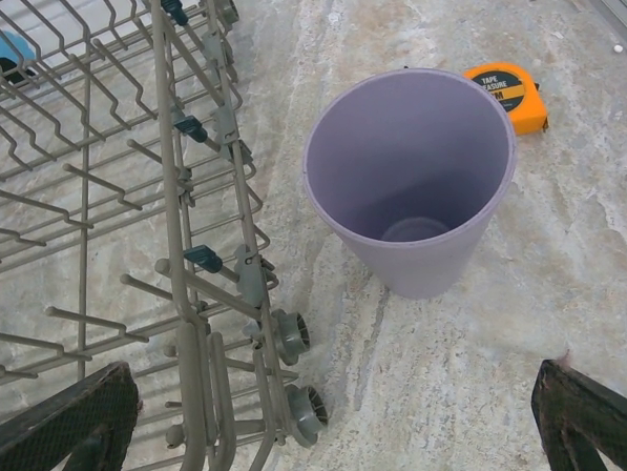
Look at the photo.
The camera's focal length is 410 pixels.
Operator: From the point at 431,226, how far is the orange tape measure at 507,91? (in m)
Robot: 0.112 m
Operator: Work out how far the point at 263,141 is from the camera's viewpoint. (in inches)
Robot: 14.1 in
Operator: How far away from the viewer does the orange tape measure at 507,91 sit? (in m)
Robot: 0.288 m
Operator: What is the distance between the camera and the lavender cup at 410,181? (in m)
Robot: 0.250 m
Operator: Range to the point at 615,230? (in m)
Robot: 0.251 m
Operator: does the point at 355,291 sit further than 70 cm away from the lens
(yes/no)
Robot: no
